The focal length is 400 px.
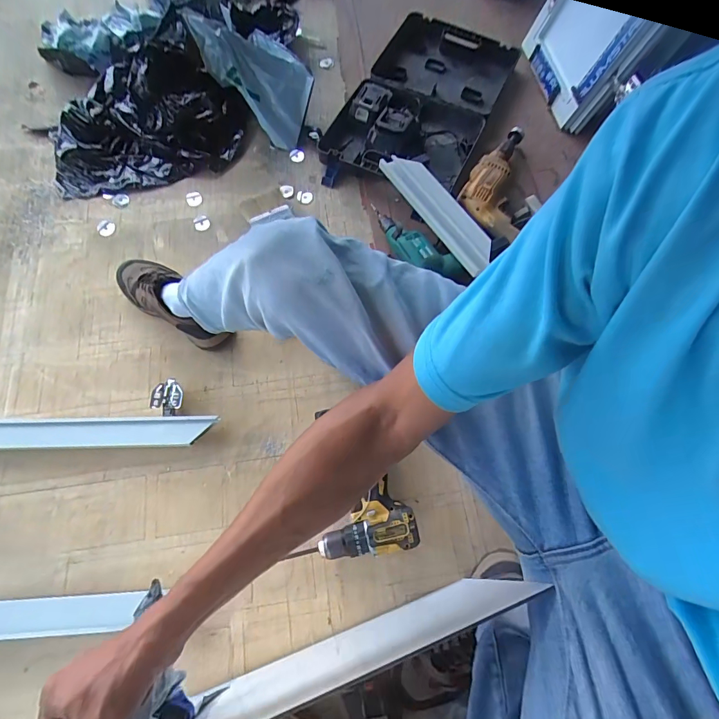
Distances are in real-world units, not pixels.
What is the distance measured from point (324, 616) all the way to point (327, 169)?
85.7cm

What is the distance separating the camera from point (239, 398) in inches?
29.00

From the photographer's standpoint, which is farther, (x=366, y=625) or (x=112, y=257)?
(x=112, y=257)

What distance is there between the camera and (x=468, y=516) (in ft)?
2.21

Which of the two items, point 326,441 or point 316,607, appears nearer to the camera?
point 326,441

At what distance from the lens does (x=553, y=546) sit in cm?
34.4

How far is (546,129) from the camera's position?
96.3cm

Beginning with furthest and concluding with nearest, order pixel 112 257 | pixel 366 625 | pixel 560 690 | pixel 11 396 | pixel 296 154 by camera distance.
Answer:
1. pixel 296 154
2. pixel 112 257
3. pixel 11 396
4. pixel 366 625
5. pixel 560 690

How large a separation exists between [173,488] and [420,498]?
416 millimetres

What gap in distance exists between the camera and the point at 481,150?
0.91 meters

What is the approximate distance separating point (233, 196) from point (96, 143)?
0.33 m

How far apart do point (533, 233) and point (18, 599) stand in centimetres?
83.1

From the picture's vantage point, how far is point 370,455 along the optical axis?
32.9 cm

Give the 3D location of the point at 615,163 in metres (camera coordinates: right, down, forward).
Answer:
(0.125, -0.095, 0.196)

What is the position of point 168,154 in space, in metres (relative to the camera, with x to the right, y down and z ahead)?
(-0.430, -0.462, 0.908)

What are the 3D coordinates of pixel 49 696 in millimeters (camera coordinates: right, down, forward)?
(-229, 249, 298)

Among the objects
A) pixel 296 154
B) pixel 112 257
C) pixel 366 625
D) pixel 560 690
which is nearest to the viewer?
pixel 560 690

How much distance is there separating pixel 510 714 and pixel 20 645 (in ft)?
2.15

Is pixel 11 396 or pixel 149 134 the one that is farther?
pixel 149 134

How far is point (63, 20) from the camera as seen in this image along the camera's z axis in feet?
3.37

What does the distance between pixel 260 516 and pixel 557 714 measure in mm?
270

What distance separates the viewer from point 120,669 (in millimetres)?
289

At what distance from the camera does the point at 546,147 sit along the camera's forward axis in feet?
3.11
